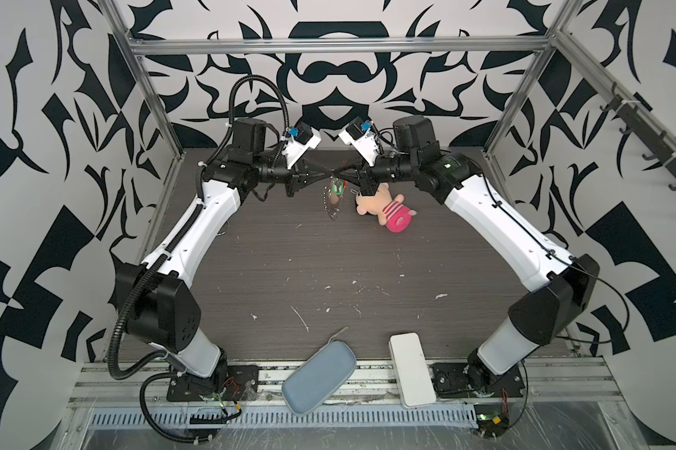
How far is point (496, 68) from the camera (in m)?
1.054
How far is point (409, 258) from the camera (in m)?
0.963
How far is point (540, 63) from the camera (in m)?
0.994
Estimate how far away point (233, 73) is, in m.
1.052
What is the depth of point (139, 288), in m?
0.408
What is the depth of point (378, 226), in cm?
102.3
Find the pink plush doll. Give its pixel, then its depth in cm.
(391, 213), 98.7 cm
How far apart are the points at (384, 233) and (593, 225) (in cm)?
52.0
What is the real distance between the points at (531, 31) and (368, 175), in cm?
74.2
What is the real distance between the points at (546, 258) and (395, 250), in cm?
54.2
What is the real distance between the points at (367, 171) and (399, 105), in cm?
59.6
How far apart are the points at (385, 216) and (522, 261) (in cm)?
53.2
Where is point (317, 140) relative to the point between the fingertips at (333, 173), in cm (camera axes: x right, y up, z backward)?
-3.4, 6.4, 7.9
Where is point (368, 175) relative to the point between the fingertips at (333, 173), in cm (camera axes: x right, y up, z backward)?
6.3, -0.6, 8.8
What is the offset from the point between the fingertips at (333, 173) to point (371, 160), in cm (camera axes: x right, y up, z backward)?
7.2, 2.4, 8.0
